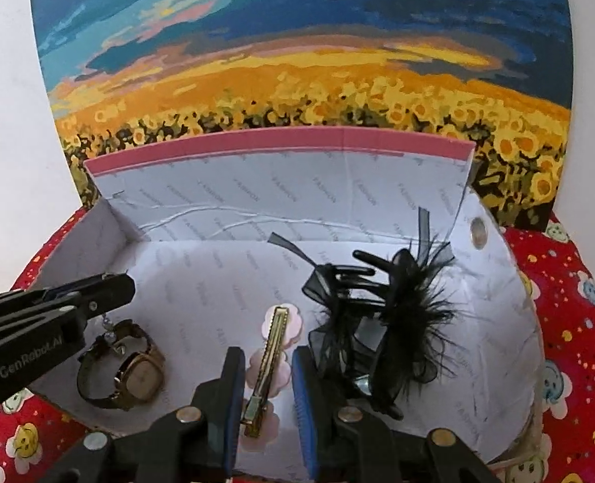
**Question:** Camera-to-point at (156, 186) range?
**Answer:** That's 21.9 centimeters.

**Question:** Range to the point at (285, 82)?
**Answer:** Close to 21.3 centimeters.

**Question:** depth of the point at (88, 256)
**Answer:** 21.3 centimeters.

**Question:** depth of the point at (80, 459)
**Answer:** 4.4 centimeters or so.

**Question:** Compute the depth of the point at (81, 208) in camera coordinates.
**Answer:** The point at (81, 208) sits about 34.4 centimeters away.

